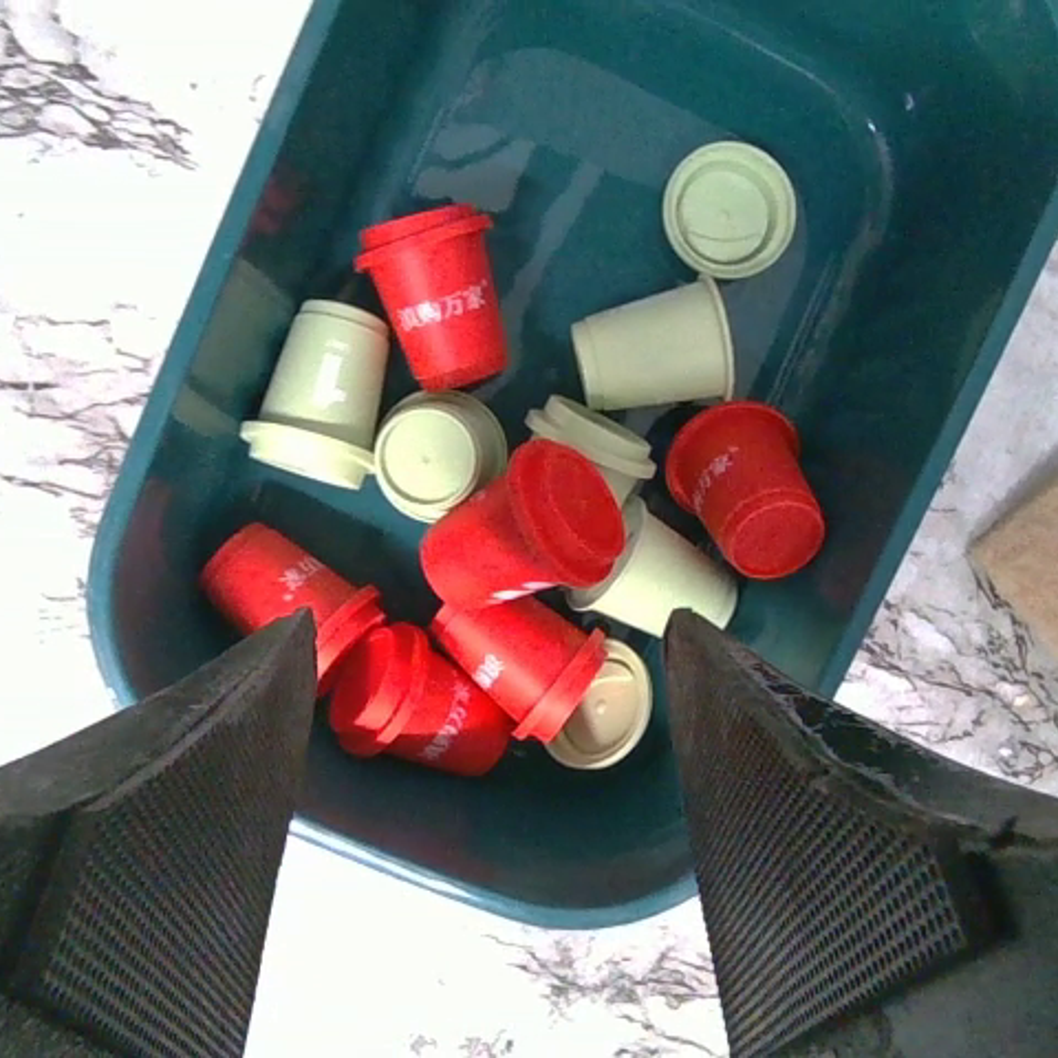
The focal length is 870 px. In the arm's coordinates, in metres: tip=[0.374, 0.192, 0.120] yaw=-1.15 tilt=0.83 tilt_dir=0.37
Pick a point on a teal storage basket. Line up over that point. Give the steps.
Teal storage basket: pixel (962, 375)
Going straight down, the gripper lands at: (466, 595)
Gap right in the picture ≈ 0.110 m
Gap up in the picture ≈ 0.050 m
Picture right, in the arm's axes = (cos(yaw), sin(yaw)) = (cos(-1.15), sin(-1.15)) = (0.408, -0.913)
Picture up, in the arm's axes = (-sin(yaw), cos(yaw)) = (0.913, 0.408)
Move = gap right × picture right + gap up × picture up = 0.110 × (0.408, -0.913) + 0.050 × (0.913, 0.408) = (0.091, -0.080) m
Target = tip + move = (0.374, 0.192) + (0.091, -0.080) = (0.465, 0.112) m
Length of the move = √(0.091² + (-0.080)²) = 0.121 m
Already lined up (within 0.02 m)? 0.121 ≥ 0.02, so no
